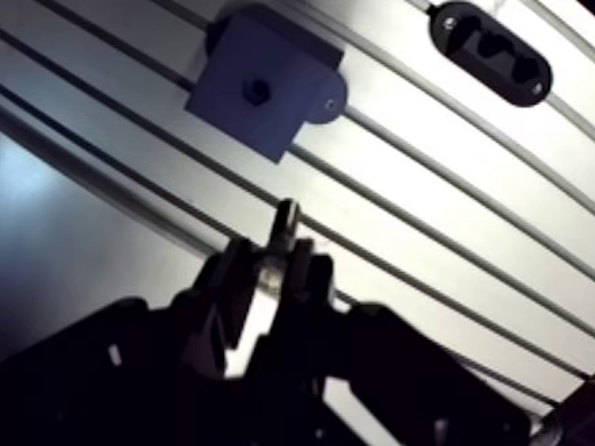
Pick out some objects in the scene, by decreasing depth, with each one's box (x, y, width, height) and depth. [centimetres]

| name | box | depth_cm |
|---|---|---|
| black oval plate | [428, 1, 125, 106] | 34.7 |
| purple square block | [186, 12, 159, 150] | 32.5 |

